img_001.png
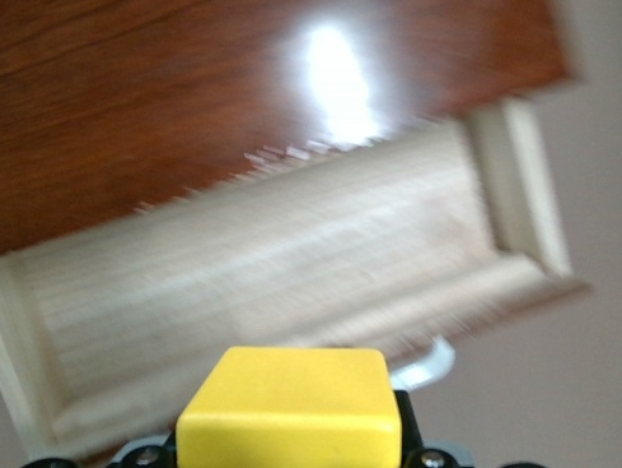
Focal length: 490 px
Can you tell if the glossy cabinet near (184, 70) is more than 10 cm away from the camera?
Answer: Yes
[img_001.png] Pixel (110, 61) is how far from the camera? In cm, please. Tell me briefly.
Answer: I'd say 22.0 cm.
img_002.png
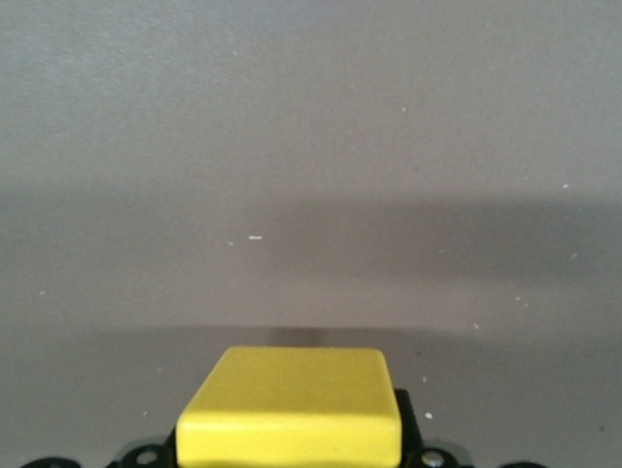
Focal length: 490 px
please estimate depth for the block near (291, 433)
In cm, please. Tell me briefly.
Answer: The depth is 11.2 cm.
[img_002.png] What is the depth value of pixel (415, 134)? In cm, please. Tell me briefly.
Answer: I'd say 17.6 cm.
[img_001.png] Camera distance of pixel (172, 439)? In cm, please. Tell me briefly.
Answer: The camera is 12.8 cm from pixel (172, 439).
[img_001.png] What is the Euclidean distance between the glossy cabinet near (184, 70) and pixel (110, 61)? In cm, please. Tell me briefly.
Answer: Best guess: 3.2 cm.
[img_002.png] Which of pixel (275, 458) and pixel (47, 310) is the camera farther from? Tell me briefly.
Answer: My answer is pixel (47, 310).
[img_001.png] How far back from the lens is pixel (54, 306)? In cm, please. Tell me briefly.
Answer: It's 30.2 cm away.
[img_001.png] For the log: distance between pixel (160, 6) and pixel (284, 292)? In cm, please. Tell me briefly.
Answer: It comes to 17.9 cm.
